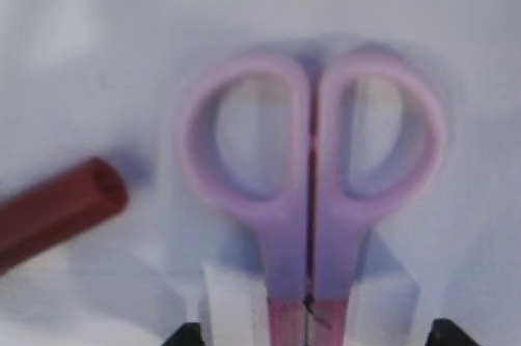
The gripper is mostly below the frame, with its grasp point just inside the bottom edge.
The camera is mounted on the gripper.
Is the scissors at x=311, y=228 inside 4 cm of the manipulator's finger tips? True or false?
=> true
